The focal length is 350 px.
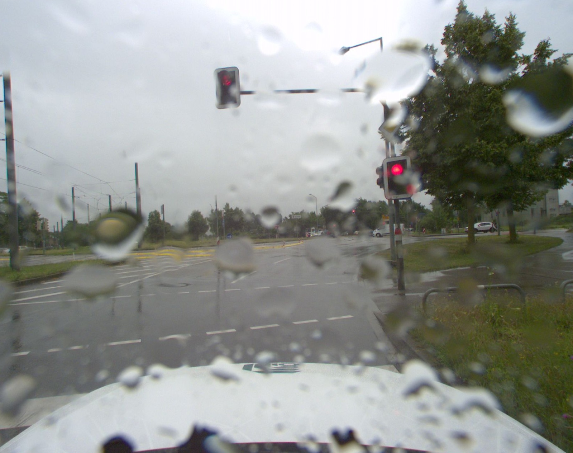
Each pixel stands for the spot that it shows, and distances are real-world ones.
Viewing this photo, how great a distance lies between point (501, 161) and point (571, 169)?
12.5m

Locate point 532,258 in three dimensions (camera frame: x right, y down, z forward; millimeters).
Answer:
(9324, 1215, 13849)

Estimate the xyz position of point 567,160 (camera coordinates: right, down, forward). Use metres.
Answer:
(17.83, -4.14, 23.34)

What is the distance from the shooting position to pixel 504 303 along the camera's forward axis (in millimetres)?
5101

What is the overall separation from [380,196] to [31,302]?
8.50 meters

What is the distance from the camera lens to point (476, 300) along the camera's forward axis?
5.28m

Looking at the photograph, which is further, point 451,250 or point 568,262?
point 451,250

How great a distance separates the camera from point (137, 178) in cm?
3419

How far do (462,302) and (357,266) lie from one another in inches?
366

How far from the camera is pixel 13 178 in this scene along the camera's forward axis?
45.7 feet

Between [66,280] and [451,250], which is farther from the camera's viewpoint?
[451,250]

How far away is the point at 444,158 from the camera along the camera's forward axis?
1591 centimetres

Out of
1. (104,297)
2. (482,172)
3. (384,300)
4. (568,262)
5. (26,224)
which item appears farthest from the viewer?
(26,224)

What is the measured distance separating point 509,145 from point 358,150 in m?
11.1

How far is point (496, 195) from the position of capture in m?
25.2

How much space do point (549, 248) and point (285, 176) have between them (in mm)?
31298

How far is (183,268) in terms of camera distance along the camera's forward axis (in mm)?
14568

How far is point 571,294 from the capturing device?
5.77 m

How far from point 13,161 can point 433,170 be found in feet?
60.7

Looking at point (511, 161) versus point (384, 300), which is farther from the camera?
point (511, 161)

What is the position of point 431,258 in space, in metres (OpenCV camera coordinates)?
(6.35, 1.42, 15.79)

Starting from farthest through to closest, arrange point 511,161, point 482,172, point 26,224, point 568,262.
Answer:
point 26,224, point 482,172, point 511,161, point 568,262

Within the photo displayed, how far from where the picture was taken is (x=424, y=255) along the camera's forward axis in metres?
17.4
